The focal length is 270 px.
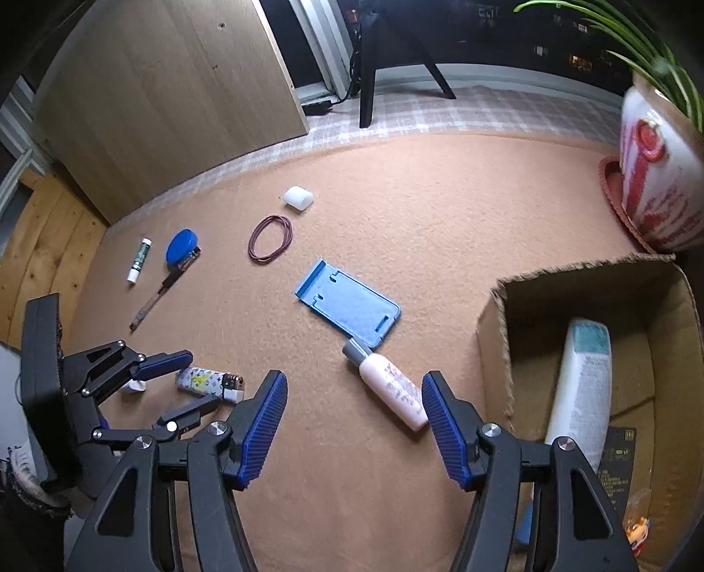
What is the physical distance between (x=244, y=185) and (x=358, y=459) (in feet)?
1.056

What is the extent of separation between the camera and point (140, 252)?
0.308 metres

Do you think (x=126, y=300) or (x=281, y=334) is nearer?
(x=281, y=334)

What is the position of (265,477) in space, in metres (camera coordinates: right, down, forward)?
(-0.067, 0.130, 0.168)

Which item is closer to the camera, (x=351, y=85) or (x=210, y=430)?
(x=210, y=430)

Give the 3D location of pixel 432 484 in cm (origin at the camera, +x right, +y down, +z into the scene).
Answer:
(5.1, 11.4, 14.1)

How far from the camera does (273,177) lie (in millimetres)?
288

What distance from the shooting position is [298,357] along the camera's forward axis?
197 millimetres

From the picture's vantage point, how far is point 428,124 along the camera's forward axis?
0.875ft

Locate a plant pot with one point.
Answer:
(660, 185)

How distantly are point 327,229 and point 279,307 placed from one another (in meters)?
0.081

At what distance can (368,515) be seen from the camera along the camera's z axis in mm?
142

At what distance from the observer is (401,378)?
0.158 meters

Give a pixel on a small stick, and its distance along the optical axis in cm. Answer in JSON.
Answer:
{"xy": [138, 260], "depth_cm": 30.5}

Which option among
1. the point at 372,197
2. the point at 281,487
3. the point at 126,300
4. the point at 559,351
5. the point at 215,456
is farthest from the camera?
the point at 126,300

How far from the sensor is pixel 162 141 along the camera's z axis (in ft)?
0.974

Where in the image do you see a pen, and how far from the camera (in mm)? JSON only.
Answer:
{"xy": [162, 292], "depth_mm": 270}

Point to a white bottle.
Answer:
(580, 387)

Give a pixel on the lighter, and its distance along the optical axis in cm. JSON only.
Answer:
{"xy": [206, 383], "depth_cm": 19.8}

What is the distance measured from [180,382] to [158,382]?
56 millimetres

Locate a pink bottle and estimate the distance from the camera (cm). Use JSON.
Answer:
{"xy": [390, 389], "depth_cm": 15.4}

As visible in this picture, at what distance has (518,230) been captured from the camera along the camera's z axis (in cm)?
18.7

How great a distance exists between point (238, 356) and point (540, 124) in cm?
43.9
